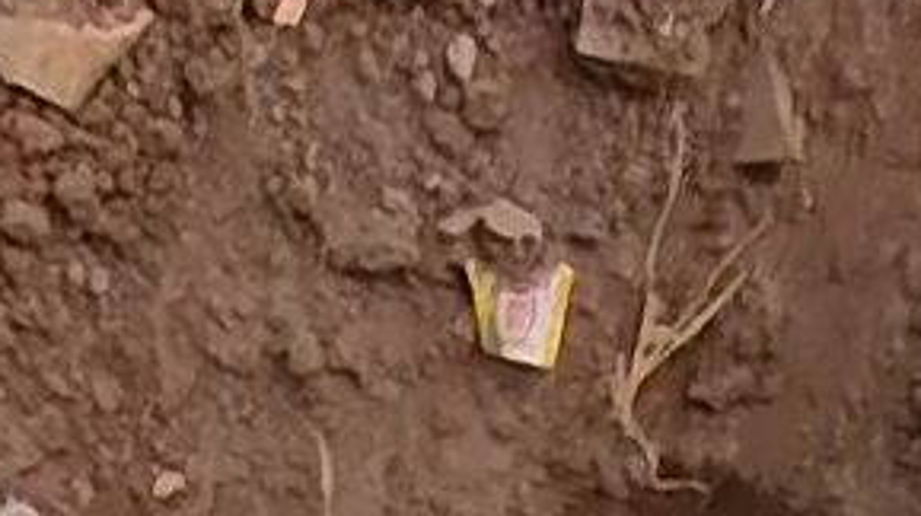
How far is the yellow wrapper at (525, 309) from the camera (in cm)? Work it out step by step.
Edge pixels: (543, 267), (543, 372)
Actual size ≈ 3.5 cm
Apparent size = 372 - 267 = 105 px
Focal length ≈ 1830 px
Distance = focal length · actual size / apparent size = 1830 · 3.5 / 105 = 61.0 cm
